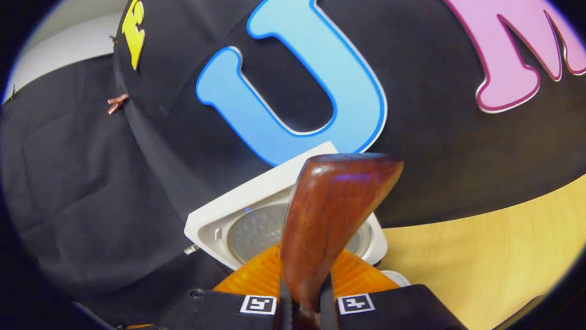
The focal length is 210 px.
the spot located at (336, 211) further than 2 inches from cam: yes
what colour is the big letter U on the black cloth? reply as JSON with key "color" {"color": "blue"}
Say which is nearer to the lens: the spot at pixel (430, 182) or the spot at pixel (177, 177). the spot at pixel (430, 182)
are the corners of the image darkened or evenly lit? darkened, fisheye-style vignette
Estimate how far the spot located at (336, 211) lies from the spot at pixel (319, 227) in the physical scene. 0.4 inches
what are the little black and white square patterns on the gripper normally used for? visual tracking by a camera
